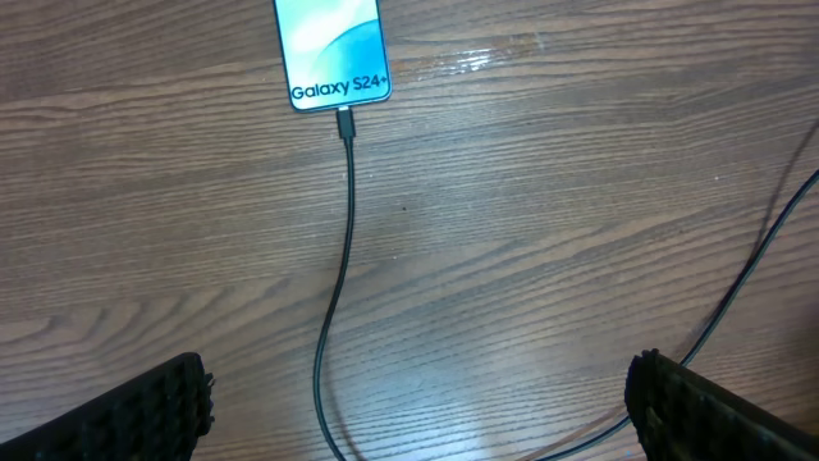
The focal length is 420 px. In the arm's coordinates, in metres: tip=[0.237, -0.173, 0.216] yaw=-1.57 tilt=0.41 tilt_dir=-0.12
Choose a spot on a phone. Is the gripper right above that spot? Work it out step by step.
Phone: at (330, 33)
Going straight down, the gripper lands at: (393, 261)
Gap right in the image ≈ -0.047 m
Gap up in the image ≈ 0.166 m
Image right, in the arm's axes = (cos(yaw), sin(yaw)) = (cos(-1.57), sin(-1.57)) = (0.001, -1.000)
Image up, in the arm's axes = (-sin(yaw), cos(yaw)) = (1.000, 0.001)
Move = gap right * image right + gap up * image up = -0.047 * (0.001, -1.000) + 0.166 * (1.000, 0.001) = (0.166, 0.047) m
Target = tip + move = (0.237, -0.173) + (0.166, 0.047) = (0.403, -0.126) m
Distance to move = sqrt(0.166^2 + 0.047^2) = 0.173 m
Lined up (within 0.02 m)? 0.173 >= 0.02, so no
